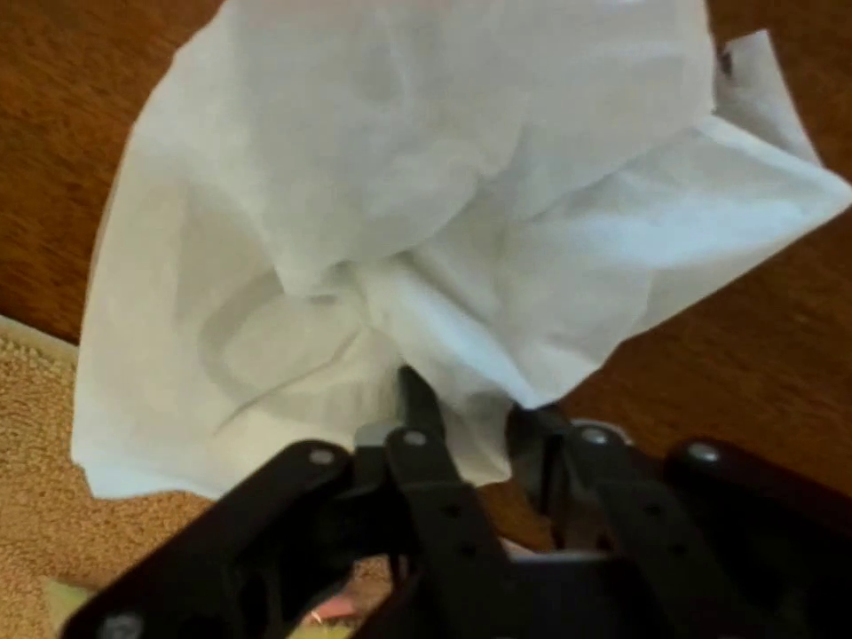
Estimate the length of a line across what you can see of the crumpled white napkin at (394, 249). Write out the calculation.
Real size ≈ 16.2 cm
Edge pixels: (94, 249), (784, 249)
Apparent size = 784 − 94 = 690 px
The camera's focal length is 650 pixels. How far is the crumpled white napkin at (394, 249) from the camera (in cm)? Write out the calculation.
Distance = focal length × real size / apparent size = 650 × 16.2 / 690 = 15.3 cm
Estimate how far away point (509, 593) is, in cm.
7.8
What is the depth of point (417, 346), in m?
0.150
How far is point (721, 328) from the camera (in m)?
0.169
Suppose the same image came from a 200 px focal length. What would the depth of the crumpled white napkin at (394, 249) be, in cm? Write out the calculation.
Distance = focal length × real size / apparent size = 200 × 16.2 / 690 = 4.7 cm
